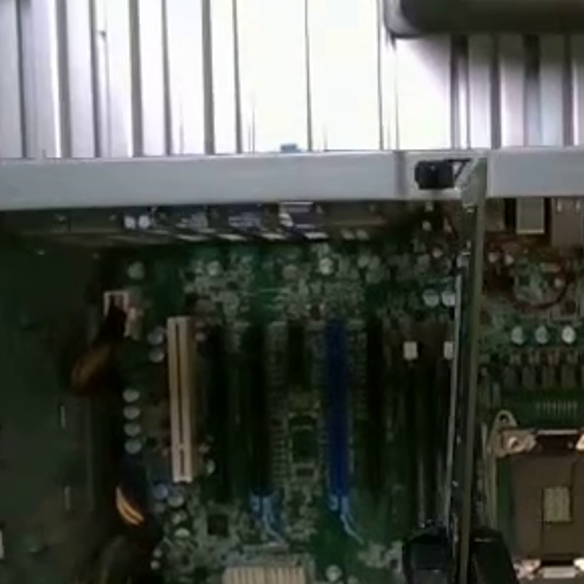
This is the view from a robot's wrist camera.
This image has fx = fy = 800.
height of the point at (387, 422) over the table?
18 mm.
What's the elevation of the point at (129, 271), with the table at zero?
17 mm.
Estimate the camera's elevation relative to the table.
440 mm.
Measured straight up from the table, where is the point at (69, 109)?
0 mm.
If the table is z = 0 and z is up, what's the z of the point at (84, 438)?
49 mm.
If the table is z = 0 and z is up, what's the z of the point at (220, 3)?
0 mm.
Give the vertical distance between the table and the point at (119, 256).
17 mm.
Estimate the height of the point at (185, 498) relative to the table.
17 mm.
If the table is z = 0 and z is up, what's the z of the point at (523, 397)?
19 mm.
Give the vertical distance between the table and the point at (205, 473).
17 mm.
